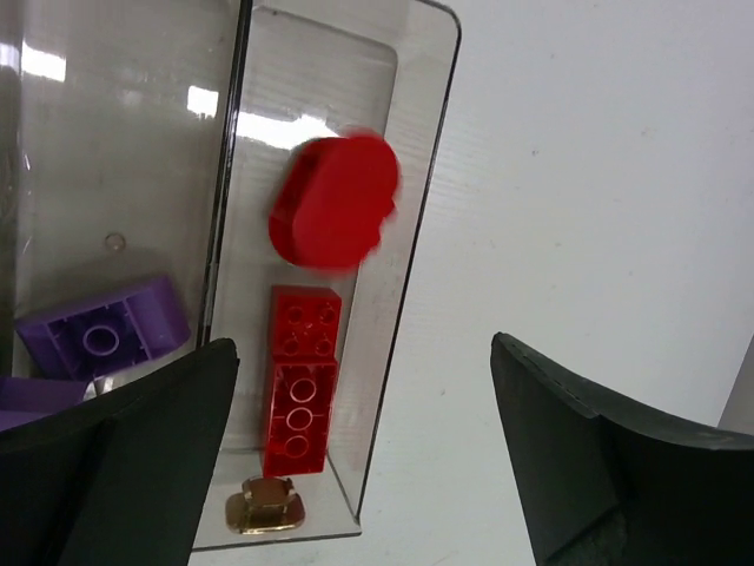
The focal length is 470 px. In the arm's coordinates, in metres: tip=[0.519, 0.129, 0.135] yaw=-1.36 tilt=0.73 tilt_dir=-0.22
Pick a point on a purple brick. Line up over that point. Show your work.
Purple brick: at (90, 339)
Going straight down, the gripper lands at: (305, 288)
Gap right in the image ≈ -0.093 m
Gap up in the image ≈ -0.011 m
Image right, in the arm's axes = (cos(yaw), sin(yaw)) = (cos(-1.36), sin(-1.36)) = (0.209, -0.978)
Image up, in the arm's axes = (-sin(yaw), cos(yaw)) = (0.978, 0.209)
Move = gap right × image right + gap up × image up = -0.093 × (0.209, -0.978) + (-0.011) × (0.978, 0.209) = (-0.030, 0.089) m
Target = tip + move = (0.519, 0.129) + (-0.030, 0.089) = (0.489, 0.218) m
Distance to move = √((-0.030)² + 0.089²) = 0.094 m
Lined up to begin with (within 0.02 m)? 0.094 ≥ 0.02, so no
